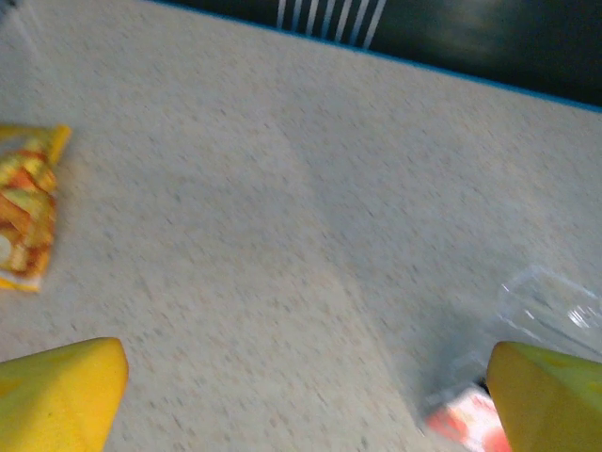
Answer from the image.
Operator: Point x=84, y=415 is how far from the camera? A rough figure will do.
Robot: approx. 8 centimeters
Operator: Point x=276, y=110 is how far from the camera? A rough figure will do.
Robot: approx. 37 centimeters
Operator: Point x=426, y=363 is how far from the camera? A rough figure will do.
Robot: approx. 28 centimeters
Operator: Point x=165, y=114 is how far from the camera? A rough figure will do.
Robot: approx. 35 centimeters
Operator: Point x=207, y=31 is how far from the camera? A rough figure will do.
Robot: approx. 41 centimeters
Operator: Point x=315, y=342 is how far from the camera? A rough figure will do.
Robot: approx. 27 centimeters
Operator: How far is point x=234, y=385 from where the picture was taken? A rough figure will do.
Robot: approx. 25 centimeters
